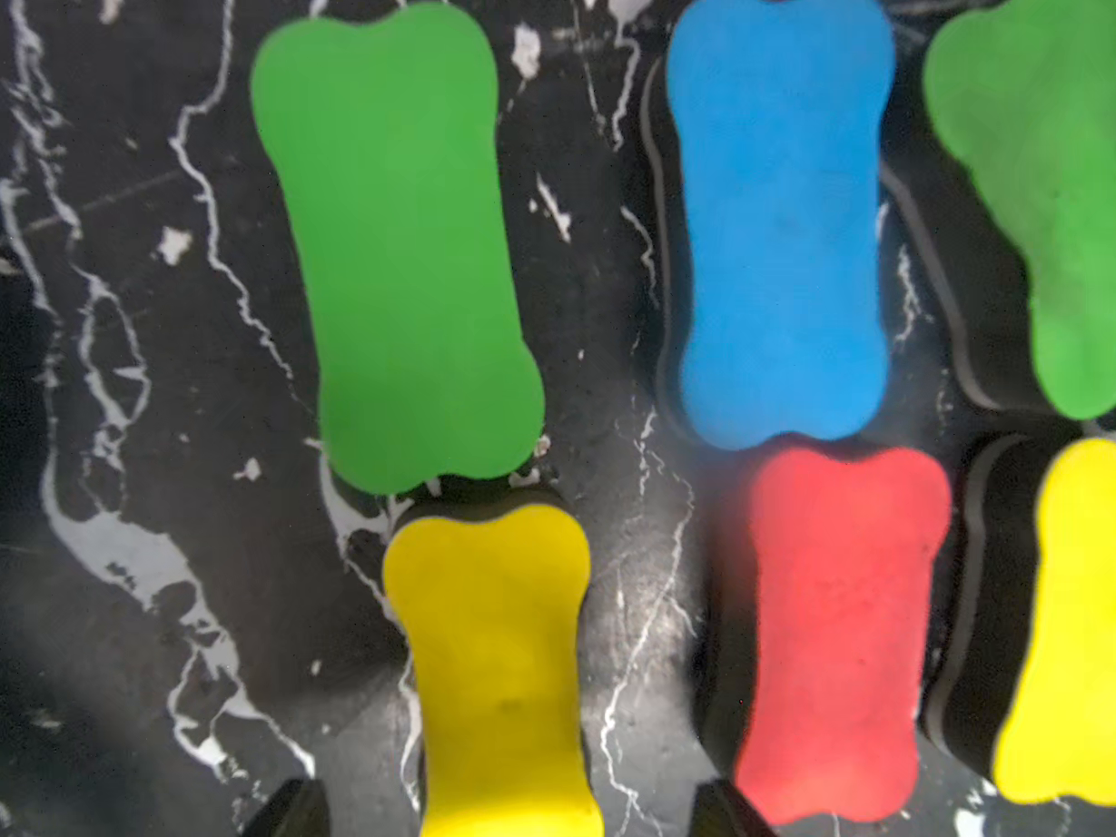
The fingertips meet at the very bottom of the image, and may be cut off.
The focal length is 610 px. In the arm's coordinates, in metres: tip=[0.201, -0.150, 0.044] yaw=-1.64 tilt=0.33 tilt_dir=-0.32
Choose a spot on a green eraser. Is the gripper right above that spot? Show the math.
Green eraser: pixel (371, 97)
Where the gripper would land: (505, 739)
Offset right in the picture ≈ -0.020 m
Offset up in the picture ≈ 0.105 m
Picture right, in the arm's axes = (cos(yaw), sin(yaw)) = (cos(-1.64), sin(-1.64)) = (-0.069, -0.998)
Picture up, in the arm's axes = (-sin(yaw), cos(yaw)) = (0.998, -0.069)
Move = offset right × picture right + offset up × picture up = -0.020 × (-0.069, -0.998) + 0.105 × (0.998, -0.069) = (0.106, 0.013) m
New position = tip + move = (0.201, -0.150) + (0.106, 0.013) = (0.307, -0.137) m
Distance to move = √(0.106² + 0.013²) = 0.107 m
Lined up (within 0.02 m)? 0.107 ≥ 0.02, so no
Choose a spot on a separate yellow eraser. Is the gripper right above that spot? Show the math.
Separate yellow eraser: pixel (487, 581)
Where the gripper would land: (505, 739)
Offset right in the picture ≈ -0.003 m
Offset up in the picture ≈ 0.029 m
Picture right, in the arm's axes = (cos(yaw), sin(yaw)) = (cos(-1.64), sin(-1.64)) = (-0.069, -0.998)
Picture up, in the arm's axes = (-sin(yaw), cos(yaw)) = (0.998, -0.069)
Move = offset right × picture right + offset up × picture up = -0.003 × (-0.069, -0.998) + 0.029 × (0.998, -0.069) = (0.029, 0.001) m
New position = tip + move = (0.201, -0.150) + (0.029, 0.001) = (0.230, -0.149) m
Distance to move = √(0.029² + 0.001²) = 0.029 m
Lined up (within 0.02 m)? 0.029 ≥ 0.02, so no
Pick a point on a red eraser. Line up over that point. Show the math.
Red eraser: pixel (850, 524)
Where the gripper would land: (505, 739)
Offset right in the picture ≈ 0.065 m
Offset up in the picture ≈ 0.038 m
Picture right, in the arm's axes = (cos(yaw), sin(yaw)) = (cos(-1.64), sin(-1.64)) = (-0.069, -0.998)
Picture up, in the arm's axes = (-sin(yaw), cos(yaw)) = (0.998, -0.069)
Move = offset right × picture right + offset up × picture up = 0.065 × (-0.069, -0.998) + 0.038 × (0.998, -0.069) = (0.033, -0.067) m
New position = tip + move = (0.201, -0.150) + (0.033, -0.067) = (0.234, -0.217) m
Distance to move = √(0.033² + (-0.067)²) = 0.075 m
Lined up to begin with (within 0.02 m)? 0.075 ≥ 0.02, so no
